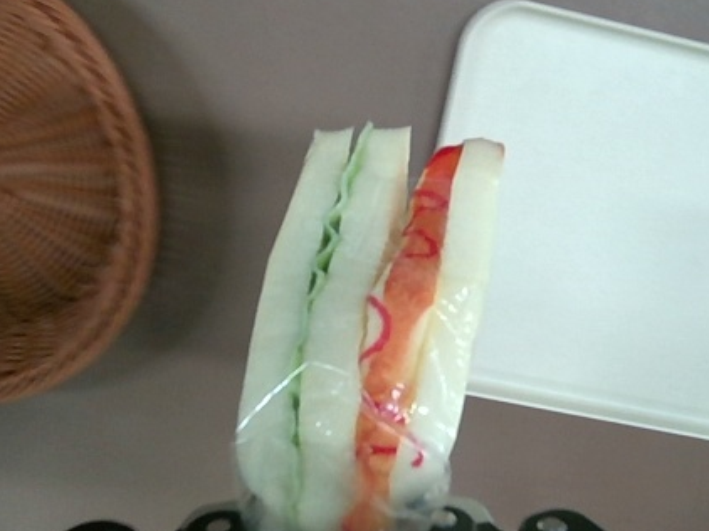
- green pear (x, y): No green pear in view
- point (x=185, y=346) z-depth: 48.7 cm
- sandwich position in the image: (x=367, y=365)
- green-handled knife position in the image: Green-handled knife not found
